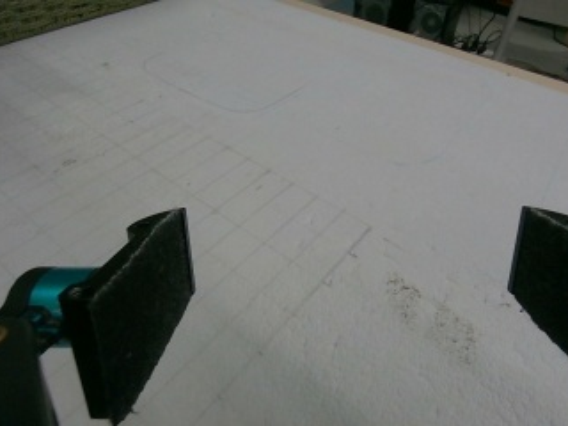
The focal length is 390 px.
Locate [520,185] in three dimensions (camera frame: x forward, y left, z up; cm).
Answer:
(24.6, -15.8, 1.8)

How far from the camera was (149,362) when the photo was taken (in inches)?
3.18

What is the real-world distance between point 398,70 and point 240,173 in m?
0.20

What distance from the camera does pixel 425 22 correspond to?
5.041 feet

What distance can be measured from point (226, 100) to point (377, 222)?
171 millimetres

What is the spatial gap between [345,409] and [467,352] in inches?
2.43

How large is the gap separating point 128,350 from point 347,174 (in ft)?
0.66

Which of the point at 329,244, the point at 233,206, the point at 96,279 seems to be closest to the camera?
the point at 96,279

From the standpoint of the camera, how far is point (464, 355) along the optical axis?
0.17 m

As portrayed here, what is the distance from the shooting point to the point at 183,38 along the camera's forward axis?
0.41 meters

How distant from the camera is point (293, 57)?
376mm

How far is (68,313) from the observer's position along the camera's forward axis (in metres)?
0.06

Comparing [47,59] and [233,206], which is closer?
[233,206]

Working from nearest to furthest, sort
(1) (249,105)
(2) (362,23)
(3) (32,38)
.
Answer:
(1) (249,105), (3) (32,38), (2) (362,23)

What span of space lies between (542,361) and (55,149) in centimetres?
31.0

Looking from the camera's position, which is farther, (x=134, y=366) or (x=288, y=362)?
(x=288, y=362)

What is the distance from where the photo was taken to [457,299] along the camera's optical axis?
18.6 cm

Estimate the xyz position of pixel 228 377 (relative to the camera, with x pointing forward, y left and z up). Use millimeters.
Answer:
(162, 23, -68)

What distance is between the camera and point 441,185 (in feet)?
0.80

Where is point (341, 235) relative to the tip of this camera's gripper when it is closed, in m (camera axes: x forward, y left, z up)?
(0.105, -0.016, -0.006)

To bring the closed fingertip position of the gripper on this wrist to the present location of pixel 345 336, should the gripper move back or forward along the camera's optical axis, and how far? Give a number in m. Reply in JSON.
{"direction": "forward", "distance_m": 0.062}

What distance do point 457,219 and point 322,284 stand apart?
95mm

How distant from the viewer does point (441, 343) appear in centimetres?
17.0

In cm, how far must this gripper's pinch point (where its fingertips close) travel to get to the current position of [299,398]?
8.2

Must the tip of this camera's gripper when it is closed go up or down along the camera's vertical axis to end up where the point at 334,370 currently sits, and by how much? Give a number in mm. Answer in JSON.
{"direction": "down", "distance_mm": 60}

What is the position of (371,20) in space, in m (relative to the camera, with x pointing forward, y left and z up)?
(1.561, -0.364, 0.794)

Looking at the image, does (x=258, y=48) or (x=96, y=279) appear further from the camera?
(x=258, y=48)
